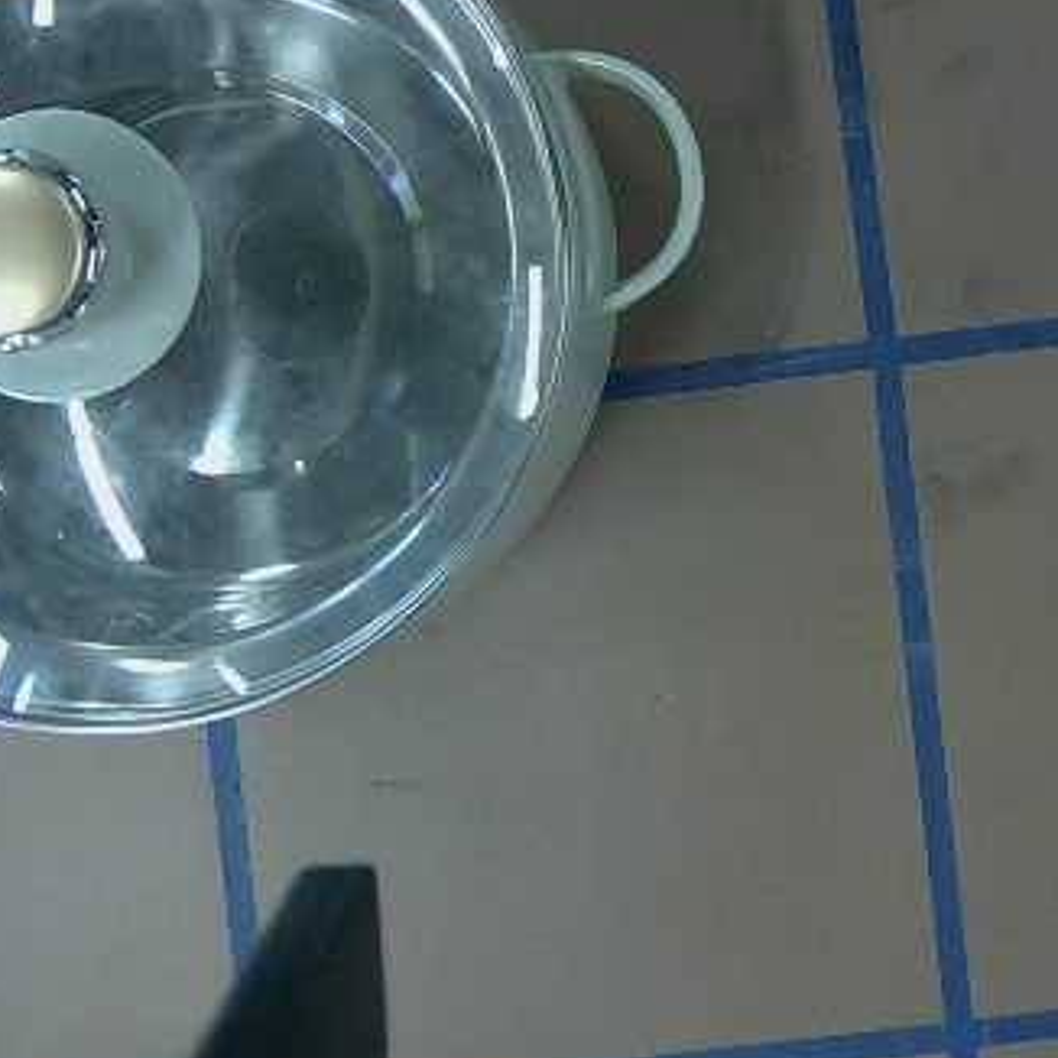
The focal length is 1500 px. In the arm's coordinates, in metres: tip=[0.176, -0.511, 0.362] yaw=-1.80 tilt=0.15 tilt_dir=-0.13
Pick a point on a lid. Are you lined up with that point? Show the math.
Lid: at (118, 241)
Where the gripper would land: (770, 553)
Error right in the image ≈ -0.151 m
Error up in the image ≈ 0.090 m
Image right, in the arm's axes = (cos(yaw), sin(yaw)) = (cos(-1.80), sin(-1.80)) = (-0.227, -0.974)
Image up, in the arm's axes = (-sin(yaw), cos(yaw)) = (0.974, -0.227)
Move = error right × image right + error up × image up = -0.151 × (-0.227, -0.974) + 0.090 × (0.974, -0.227) = (0.122, 0.127) m
Goal = tip + move = (0.176, -0.511) + (0.122, 0.127) = (0.298, -0.384) m
Length of the move = √(0.122² + 0.127²) = 0.176 m
Lined up (within 0.02 m)? 0.176 ≥ 0.02, so no
